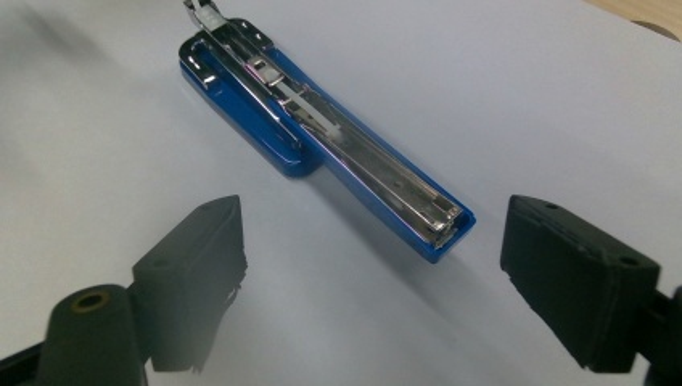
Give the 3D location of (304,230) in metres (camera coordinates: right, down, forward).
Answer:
(-0.018, 0.019, 0.174)

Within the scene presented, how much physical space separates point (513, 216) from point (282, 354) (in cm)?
10.8

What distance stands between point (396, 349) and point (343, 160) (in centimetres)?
8.4

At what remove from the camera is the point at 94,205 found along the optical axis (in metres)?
0.190

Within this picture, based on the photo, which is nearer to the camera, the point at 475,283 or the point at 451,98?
the point at 475,283

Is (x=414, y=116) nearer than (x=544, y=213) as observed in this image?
No

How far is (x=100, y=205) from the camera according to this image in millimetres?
190

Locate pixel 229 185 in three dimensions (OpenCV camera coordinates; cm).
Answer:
(-6.1, -0.4, 19.1)

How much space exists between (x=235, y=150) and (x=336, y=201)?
0.227ft

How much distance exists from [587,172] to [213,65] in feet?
0.726

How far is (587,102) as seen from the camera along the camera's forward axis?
204 millimetres

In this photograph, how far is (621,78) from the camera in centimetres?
21.2

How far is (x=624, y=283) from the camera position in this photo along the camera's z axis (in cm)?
6.4

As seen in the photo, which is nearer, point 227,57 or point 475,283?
point 475,283

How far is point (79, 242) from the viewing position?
180 millimetres

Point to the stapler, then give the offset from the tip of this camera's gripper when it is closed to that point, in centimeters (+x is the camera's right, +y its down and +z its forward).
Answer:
(322, 137), offset (-1.7, -3.2, 5.2)

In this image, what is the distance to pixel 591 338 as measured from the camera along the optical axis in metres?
0.070

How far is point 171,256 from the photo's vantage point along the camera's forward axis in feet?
0.225
